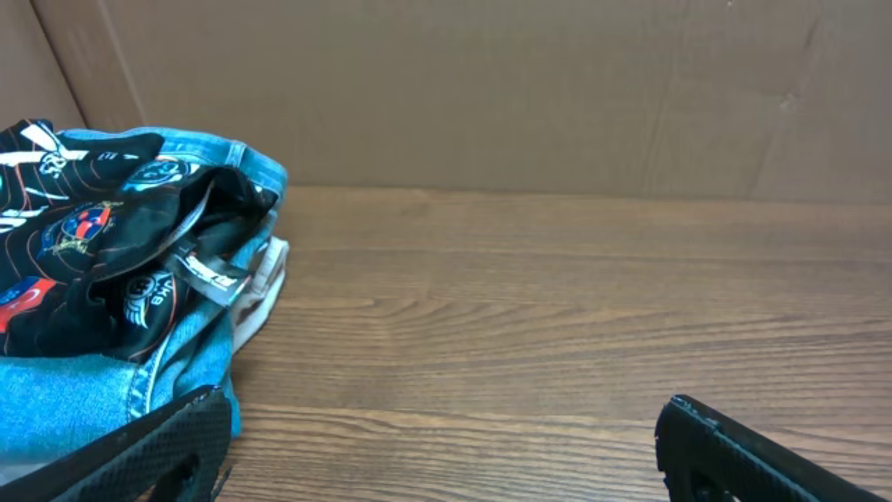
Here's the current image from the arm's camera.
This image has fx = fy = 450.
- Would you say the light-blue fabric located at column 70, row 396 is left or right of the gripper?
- Left.
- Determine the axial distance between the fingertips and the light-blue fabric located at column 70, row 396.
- Approximately 9.3 cm.
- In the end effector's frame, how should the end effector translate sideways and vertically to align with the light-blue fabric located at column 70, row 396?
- Left by 18.2 cm and down by 8.6 cm.
